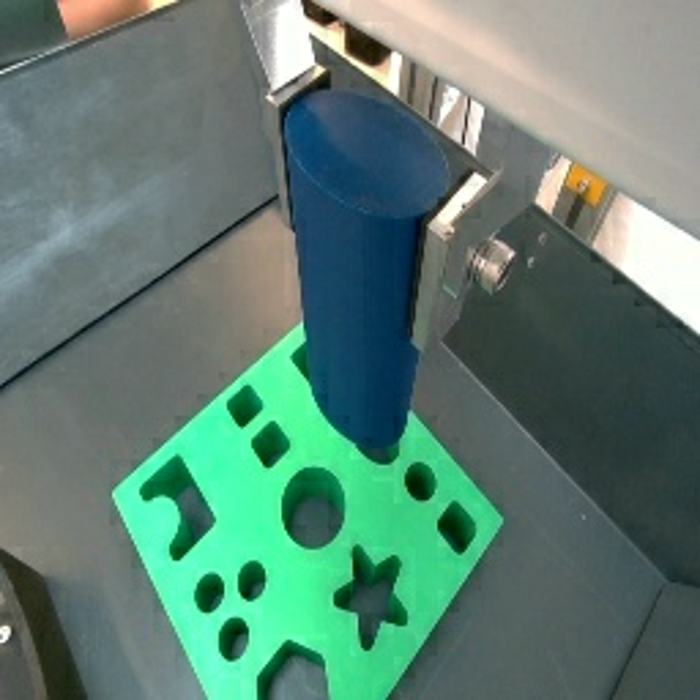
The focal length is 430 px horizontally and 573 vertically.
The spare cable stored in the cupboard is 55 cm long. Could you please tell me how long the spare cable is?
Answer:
The spare cable is 55 cm long.
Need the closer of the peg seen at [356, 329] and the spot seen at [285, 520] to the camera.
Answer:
peg
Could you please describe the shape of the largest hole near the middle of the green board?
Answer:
The largest hole near the middle of the green board is round.
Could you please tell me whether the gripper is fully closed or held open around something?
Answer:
Held open around an object
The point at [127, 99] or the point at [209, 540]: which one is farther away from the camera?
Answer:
point at [127, 99]
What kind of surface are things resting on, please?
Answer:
A flat, dark grey surface
